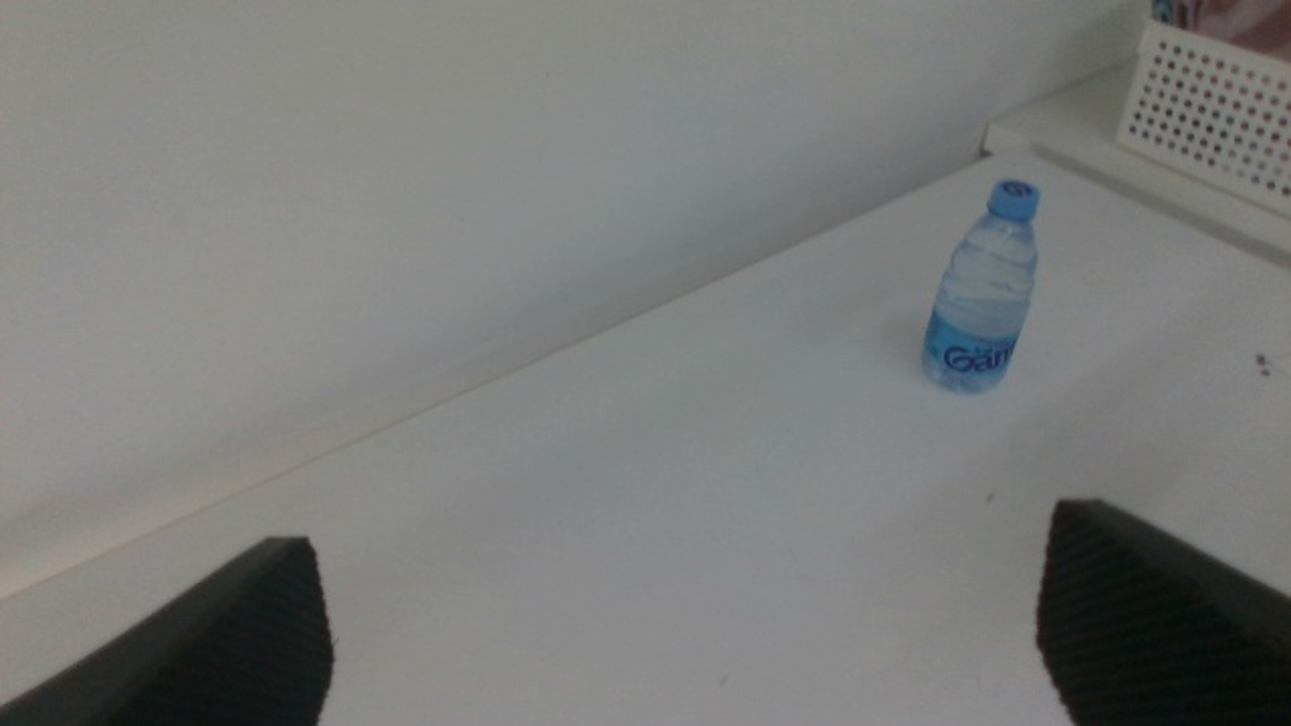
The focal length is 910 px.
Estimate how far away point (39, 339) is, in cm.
52.6
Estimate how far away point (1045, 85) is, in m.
1.094
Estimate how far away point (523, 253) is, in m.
0.719
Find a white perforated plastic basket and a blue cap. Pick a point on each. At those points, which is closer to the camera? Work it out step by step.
White perforated plastic basket: pixel (1207, 103), depth ≈ 87.9 cm
Blue cap: pixel (1015, 198), depth ≈ 61.2 cm
Depths: 61.2 < 87.9
Answer: blue cap
